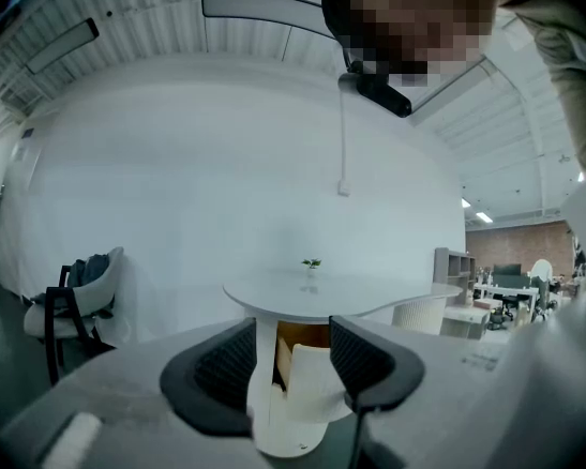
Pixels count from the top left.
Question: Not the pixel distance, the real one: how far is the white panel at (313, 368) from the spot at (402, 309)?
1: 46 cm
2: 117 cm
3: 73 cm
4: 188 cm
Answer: 3

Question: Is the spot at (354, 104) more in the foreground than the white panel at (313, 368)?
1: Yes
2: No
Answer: 2

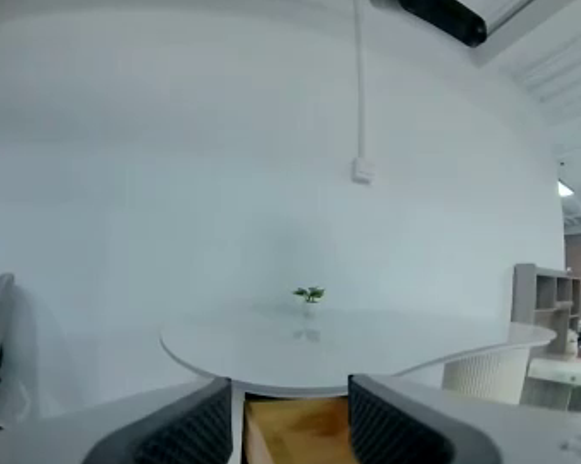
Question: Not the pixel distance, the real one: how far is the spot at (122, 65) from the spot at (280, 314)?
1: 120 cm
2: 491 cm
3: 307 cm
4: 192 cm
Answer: 1

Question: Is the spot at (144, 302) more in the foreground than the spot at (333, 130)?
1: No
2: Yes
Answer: 2

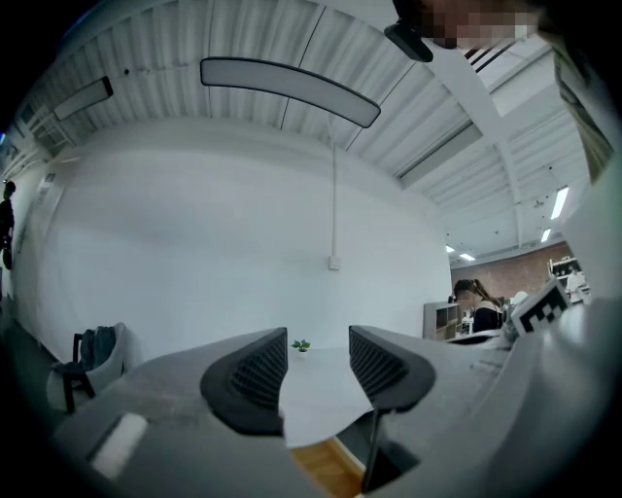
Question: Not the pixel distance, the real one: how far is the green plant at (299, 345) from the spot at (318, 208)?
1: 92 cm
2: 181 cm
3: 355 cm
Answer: 1

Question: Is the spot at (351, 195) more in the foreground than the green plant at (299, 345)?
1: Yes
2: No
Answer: 2

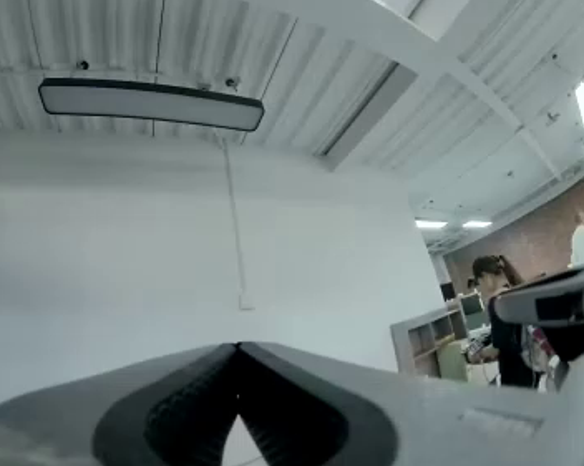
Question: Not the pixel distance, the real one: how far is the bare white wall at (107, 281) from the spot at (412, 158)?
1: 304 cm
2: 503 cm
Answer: 1

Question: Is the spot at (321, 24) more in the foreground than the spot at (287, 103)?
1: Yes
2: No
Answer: 1

